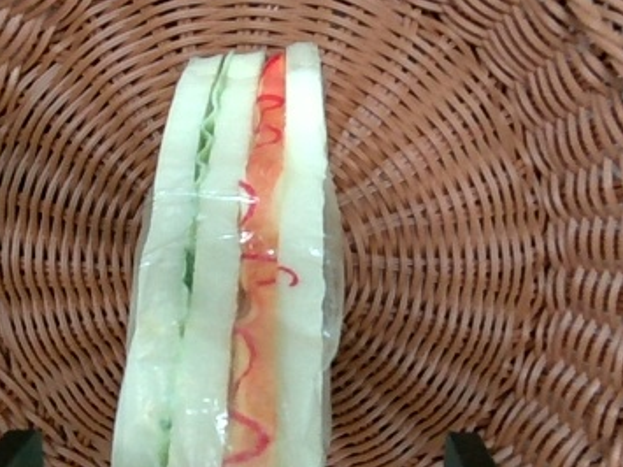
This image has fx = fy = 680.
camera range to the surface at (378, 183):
25 cm.
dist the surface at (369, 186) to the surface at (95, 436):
15 cm.
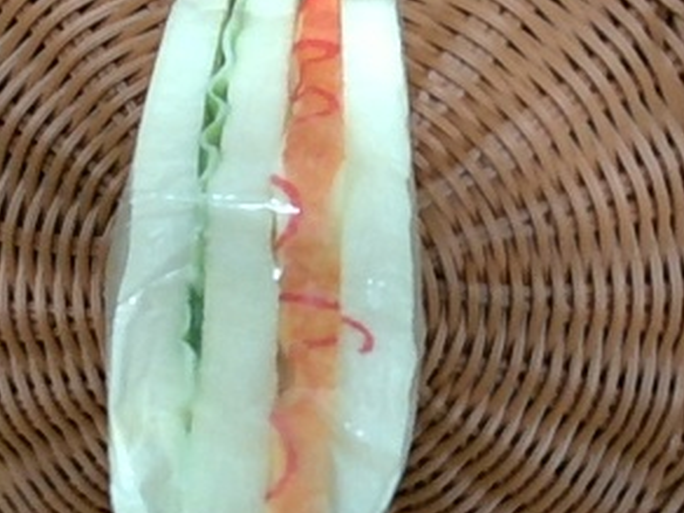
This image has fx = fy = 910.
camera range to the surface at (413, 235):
15 cm.
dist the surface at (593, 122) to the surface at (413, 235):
9 cm.
